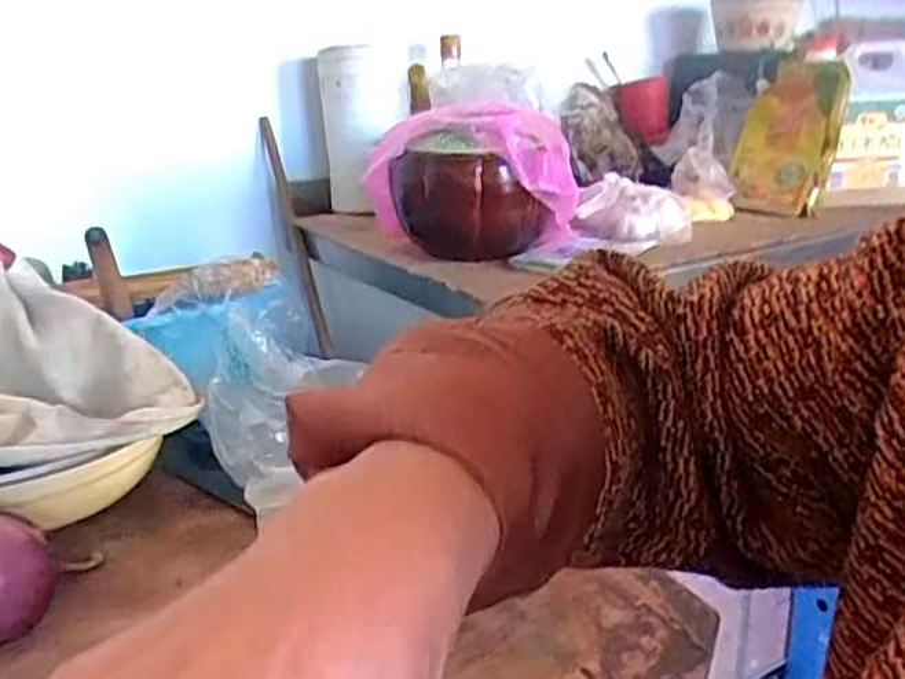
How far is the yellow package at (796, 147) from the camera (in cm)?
117.7
